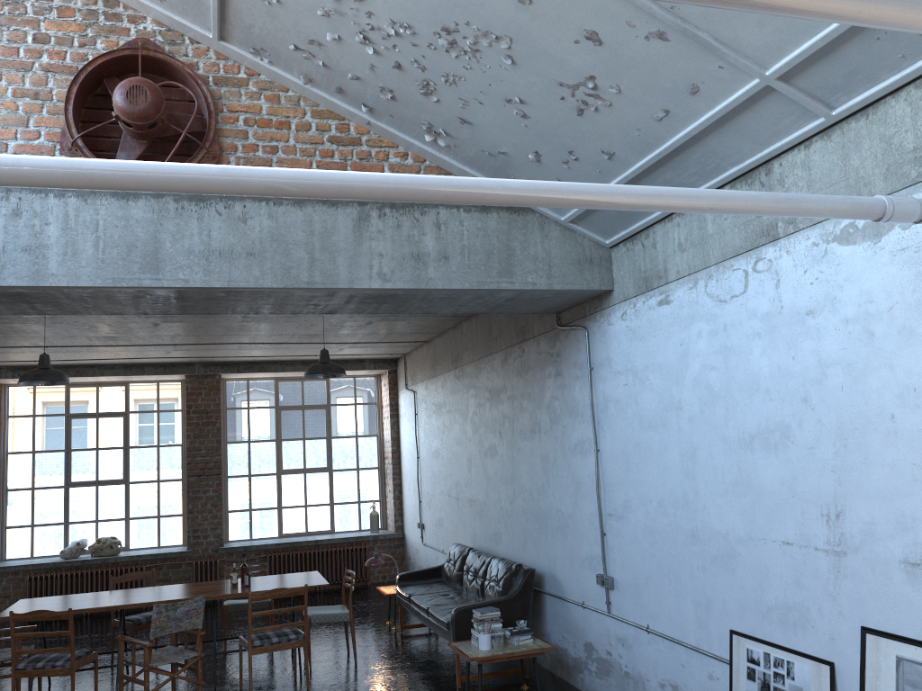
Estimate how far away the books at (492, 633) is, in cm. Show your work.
Endpoints: (471, 633), (504, 632)
Physical span ≈ 29.9 cm
Apparent span = √((504 − 471)² + (633 − 632)²) = 33 px
Focal length ≈ 800 px
Depth = focal length × physical span / apparent span = 800 × 29.9 / 33 = 724.8 cm
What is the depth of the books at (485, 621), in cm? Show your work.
Endpoints: (472, 621), (502, 620)
Physical span ≈ 27.2 cm
Apparent span = √((502 − 472)² + (621 − 620)²) = 30 px
Depth = focal length × physical span / apparent span = 800 × 27.2 / 30 = 725.3 cm
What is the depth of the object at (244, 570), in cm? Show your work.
Endpoints: (243, 554), (245, 586)
Physical span ≈ 33.8 cm
Apparent span = √((245 − 243)² + (586 − 554)²) = 32 px
Depth = focal length × physical span / apparent span = 800 × 33.8 / 32 = 845.0 cm
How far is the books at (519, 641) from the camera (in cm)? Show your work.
Endpoints: (505, 642), (532, 639)
Physical span ≈ 25.1 cm
Apparent span = √((532 − 505)² + (642 − 639)²) = 27 px
Depth = focal length × physical span / apparent span = 800 × 25.1 / 27 = 743.7 cm
